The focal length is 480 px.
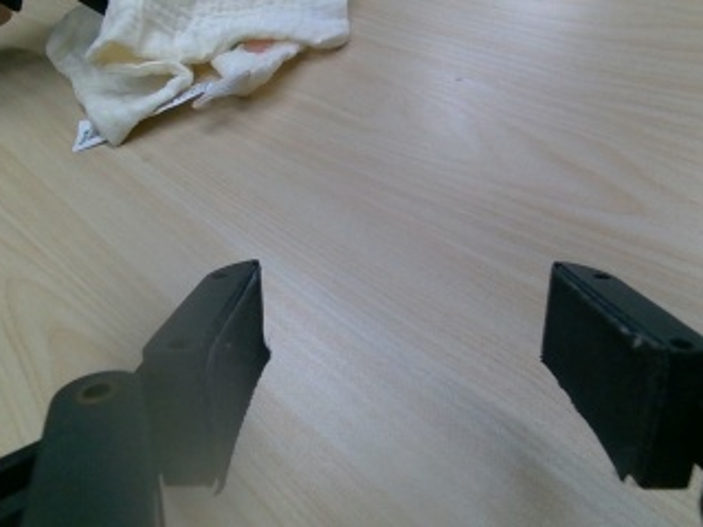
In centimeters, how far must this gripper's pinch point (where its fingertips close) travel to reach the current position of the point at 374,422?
4.6

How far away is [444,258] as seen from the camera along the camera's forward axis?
16.9 centimetres

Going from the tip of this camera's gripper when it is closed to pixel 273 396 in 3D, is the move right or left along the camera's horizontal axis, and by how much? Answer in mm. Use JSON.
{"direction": "left", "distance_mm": 35}

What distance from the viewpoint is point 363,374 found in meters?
0.147

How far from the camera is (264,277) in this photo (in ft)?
0.583

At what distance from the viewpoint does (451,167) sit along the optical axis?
0.648 feet

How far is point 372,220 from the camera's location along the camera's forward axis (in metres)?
0.187

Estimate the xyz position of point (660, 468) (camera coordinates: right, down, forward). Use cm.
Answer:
(4.5, 3.0, 6.8)

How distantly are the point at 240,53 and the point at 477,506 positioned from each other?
25.9 centimetres

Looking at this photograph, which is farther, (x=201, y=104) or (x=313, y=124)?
(x=201, y=104)

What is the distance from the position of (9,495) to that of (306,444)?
8.5cm

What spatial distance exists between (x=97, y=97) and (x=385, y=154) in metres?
0.182

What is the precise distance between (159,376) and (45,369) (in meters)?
0.132

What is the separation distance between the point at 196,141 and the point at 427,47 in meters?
0.135

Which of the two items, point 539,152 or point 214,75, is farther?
point 214,75

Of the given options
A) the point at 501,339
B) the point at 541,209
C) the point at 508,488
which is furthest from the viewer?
the point at 541,209

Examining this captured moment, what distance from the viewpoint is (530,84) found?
22.5cm

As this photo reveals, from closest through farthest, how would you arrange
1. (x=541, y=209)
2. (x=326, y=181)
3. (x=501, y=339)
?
(x=501, y=339), (x=541, y=209), (x=326, y=181)

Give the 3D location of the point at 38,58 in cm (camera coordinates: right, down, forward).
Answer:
(-22.4, -14.7, 34.4)

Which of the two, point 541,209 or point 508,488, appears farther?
point 541,209

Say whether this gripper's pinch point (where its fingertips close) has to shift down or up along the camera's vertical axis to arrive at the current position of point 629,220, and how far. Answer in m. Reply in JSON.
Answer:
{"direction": "up", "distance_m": 0.022}

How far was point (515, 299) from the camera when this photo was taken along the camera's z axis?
6.05 inches

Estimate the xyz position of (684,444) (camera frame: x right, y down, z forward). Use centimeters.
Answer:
(4.7, 2.6, 6.6)

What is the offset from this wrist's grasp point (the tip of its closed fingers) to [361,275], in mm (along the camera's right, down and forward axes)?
(-8, -2, 59)

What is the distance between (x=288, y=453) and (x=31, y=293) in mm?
132

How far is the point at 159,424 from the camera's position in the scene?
2.64 inches

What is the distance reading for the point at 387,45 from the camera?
271mm
